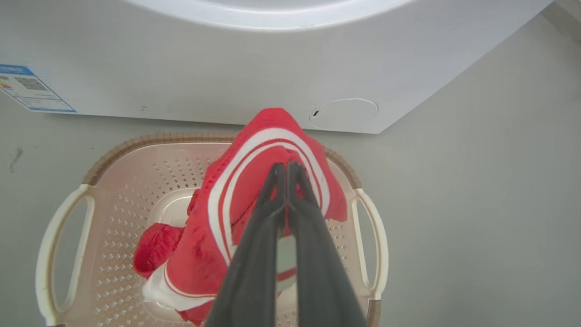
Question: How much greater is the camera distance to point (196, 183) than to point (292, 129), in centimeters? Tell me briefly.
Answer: 21.9 centimeters.

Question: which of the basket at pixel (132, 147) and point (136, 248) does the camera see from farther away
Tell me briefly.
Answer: Point (136, 248), by depth.

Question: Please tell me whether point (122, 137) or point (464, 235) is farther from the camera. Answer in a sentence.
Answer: That's point (464, 235).

